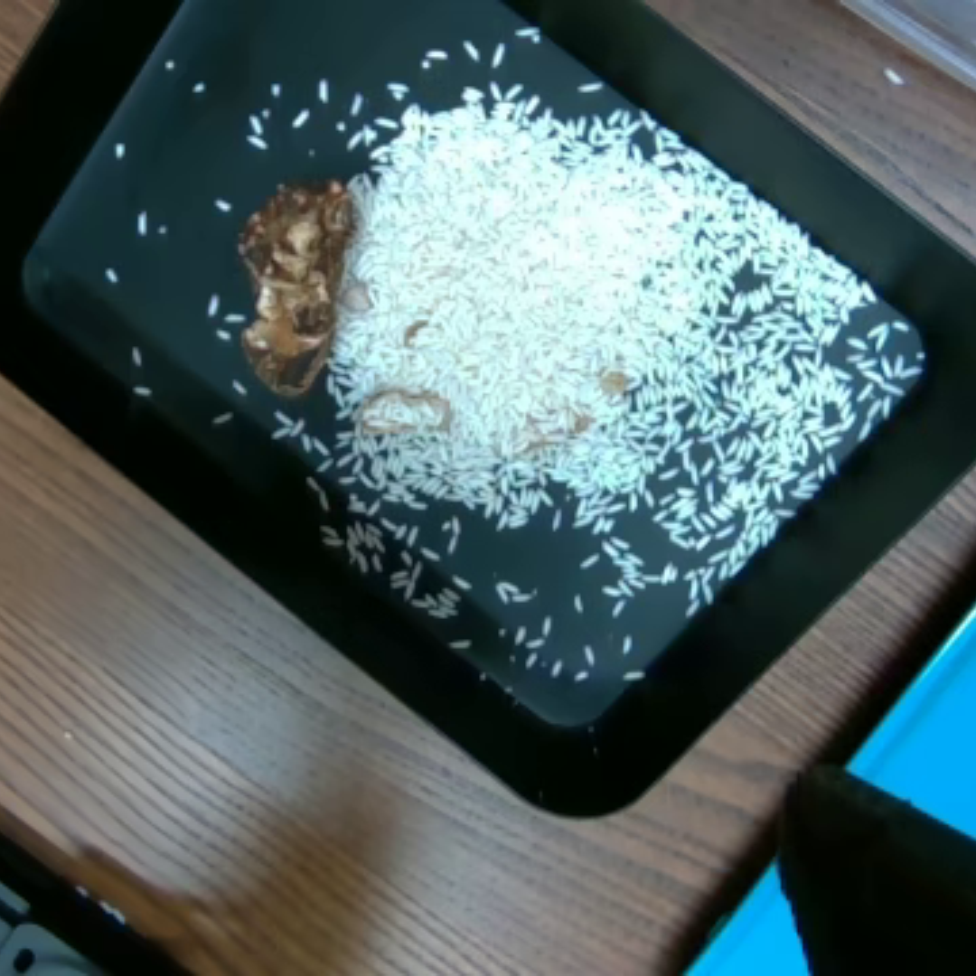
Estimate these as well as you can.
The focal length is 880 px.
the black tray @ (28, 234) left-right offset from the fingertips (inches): 4.4 left
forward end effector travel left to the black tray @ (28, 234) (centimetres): 22.7
